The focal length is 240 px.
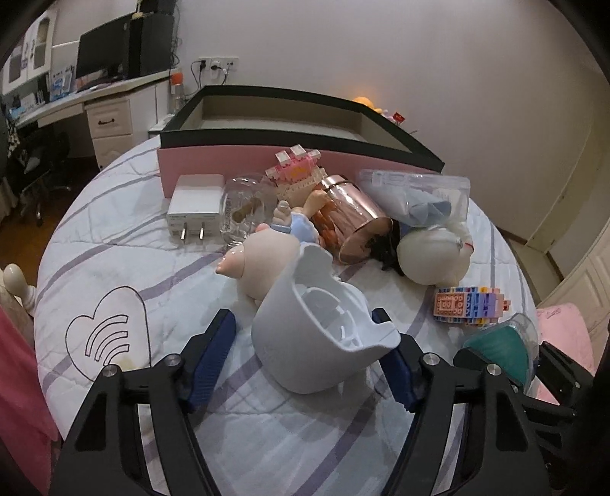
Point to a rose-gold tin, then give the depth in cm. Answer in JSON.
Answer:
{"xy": [355, 221], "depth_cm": 14.2}

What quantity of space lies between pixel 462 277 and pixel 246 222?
16.5cm

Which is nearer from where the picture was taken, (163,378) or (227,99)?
(163,378)

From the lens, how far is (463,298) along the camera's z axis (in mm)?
119

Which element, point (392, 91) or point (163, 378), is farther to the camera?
point (392, 91)

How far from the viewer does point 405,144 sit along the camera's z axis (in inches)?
10.63

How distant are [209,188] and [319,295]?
11.7 cm

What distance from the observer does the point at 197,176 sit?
16.7 cm

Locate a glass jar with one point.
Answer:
(244, 214)

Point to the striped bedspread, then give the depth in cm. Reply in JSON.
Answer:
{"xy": [134, 267], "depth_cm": 12.1}

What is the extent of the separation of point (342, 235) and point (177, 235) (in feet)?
0.36

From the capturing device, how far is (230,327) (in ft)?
0.35

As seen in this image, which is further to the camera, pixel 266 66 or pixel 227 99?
pixel 266 66

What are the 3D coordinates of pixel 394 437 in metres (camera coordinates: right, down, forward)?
(0.048, 0.094, 0.084)

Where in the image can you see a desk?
[95,99]

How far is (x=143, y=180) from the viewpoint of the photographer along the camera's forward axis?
7.17 inches

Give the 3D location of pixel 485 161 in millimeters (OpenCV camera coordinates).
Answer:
(1513, -727, 1357)

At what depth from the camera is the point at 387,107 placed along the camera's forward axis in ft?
3.92

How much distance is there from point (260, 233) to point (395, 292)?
10.0 cm

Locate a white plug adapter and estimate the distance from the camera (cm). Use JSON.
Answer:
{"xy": [195, 206], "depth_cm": 14.4}

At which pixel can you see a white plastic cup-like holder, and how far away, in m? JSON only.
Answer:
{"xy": [317, 336], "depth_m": 0.072}

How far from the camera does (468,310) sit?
11.4cm

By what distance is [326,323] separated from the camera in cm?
9.5
